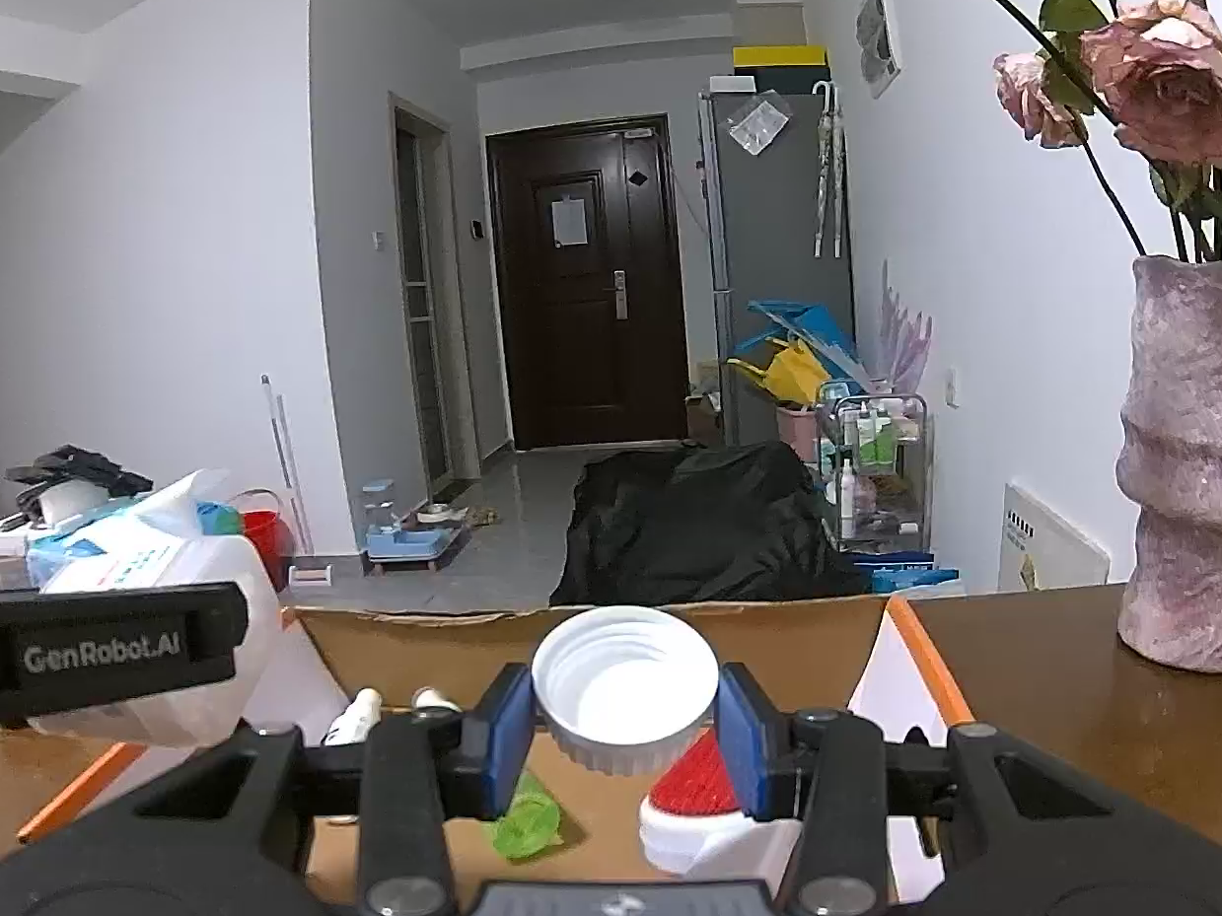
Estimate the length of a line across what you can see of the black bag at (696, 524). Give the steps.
Physical size ≈ 50.4 cm
Endpoints: (568, 530), (821, 519)
Size in the image = √((821 − 568)² + (530 − 519)²) = 253 px
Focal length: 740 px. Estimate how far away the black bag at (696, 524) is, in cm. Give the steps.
Depth = focal length × physical size ÷ size in the image = 740 × 50.4 ÷ 253 = 147.4 cm
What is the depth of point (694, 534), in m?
1.468
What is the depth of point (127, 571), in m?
0.176
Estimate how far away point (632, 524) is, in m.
1.469
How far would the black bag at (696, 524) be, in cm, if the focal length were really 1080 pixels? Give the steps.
Depth = focal length × physical size ÷ size in the image = 1080 × 50.4 ÷ 253 = 215.1 cm
